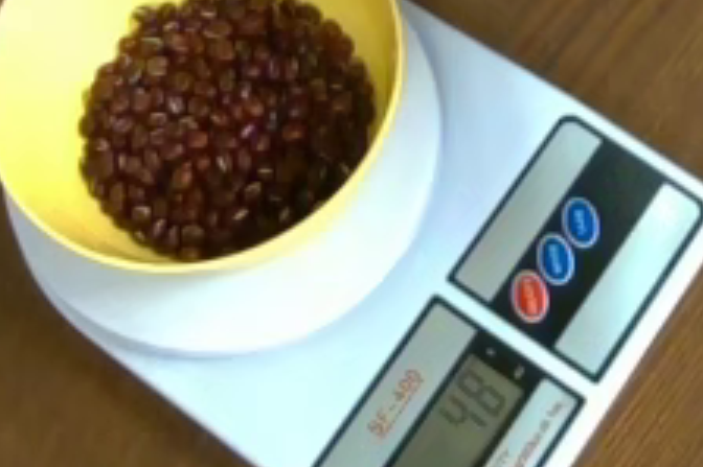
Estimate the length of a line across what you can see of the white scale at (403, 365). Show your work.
True size ≈ 15.1 cm
Opposite edges: (225, 441), (483, 48)
Size in pixels = √((483 - 225)² + (441 - 48)²) = 470 px
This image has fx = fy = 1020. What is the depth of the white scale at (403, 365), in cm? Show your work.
Depth = focal length · true size / size in pixels = 1020 · 15.1 / 470 = 32.8 cm
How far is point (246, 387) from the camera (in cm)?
31.1
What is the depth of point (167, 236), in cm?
30.4
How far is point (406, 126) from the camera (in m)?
0.318
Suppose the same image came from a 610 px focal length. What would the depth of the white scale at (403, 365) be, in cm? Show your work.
Depth = focal length · true size / size in pixels = 610 · 15.1 / 470 = 19.6 cm
